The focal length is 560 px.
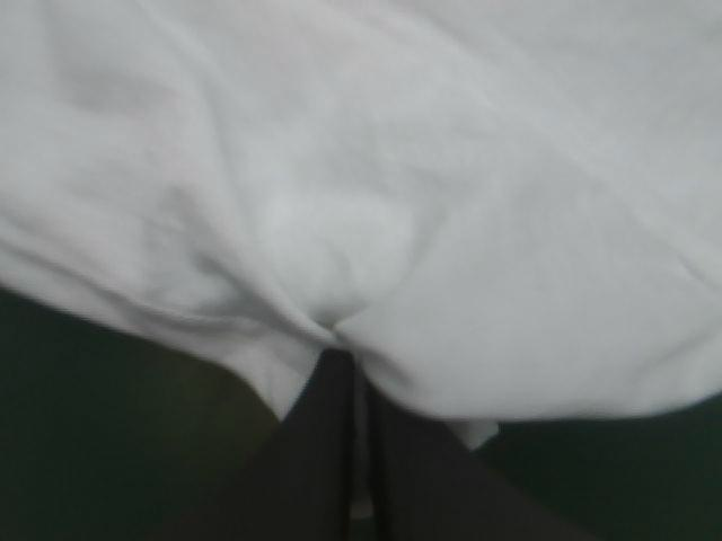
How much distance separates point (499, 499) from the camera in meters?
0.07

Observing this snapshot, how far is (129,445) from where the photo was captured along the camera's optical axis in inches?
5.74

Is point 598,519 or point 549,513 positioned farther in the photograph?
point 598,519

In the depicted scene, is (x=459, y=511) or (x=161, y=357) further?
(x=161, y=357)

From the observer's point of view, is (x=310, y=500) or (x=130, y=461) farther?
(x=130, y=461)

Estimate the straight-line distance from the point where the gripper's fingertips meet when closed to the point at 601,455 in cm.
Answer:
6.8

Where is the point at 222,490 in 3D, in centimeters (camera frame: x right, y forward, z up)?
(-1.6, 6.9, -3.1)

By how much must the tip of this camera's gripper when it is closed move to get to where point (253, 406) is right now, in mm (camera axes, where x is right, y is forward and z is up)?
(-28, 21, -10)

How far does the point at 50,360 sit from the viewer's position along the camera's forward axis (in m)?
0.14

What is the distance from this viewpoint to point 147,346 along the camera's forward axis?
5.52 inches

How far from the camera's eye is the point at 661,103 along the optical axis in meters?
0.13

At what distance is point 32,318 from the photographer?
0.14 meters

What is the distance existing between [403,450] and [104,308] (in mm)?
83

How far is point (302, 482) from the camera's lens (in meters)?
0.07

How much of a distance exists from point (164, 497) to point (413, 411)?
3.66 inches

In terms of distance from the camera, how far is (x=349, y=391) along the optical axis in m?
0.10

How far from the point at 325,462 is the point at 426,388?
0.141ft

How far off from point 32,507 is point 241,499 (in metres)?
0.12

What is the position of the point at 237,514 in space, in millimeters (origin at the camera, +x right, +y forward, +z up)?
(-13, 63, -31)

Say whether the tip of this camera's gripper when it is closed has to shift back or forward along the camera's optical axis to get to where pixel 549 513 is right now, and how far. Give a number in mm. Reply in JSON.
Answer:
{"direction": "back", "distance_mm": 57}

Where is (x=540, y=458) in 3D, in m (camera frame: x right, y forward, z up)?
(0.047, 0.143, -0.055)

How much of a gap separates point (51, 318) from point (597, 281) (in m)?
0.13

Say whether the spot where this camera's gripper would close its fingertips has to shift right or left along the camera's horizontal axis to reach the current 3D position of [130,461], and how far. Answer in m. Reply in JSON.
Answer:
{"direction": "left", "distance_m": 0.060}

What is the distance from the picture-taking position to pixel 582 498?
0.14 meters
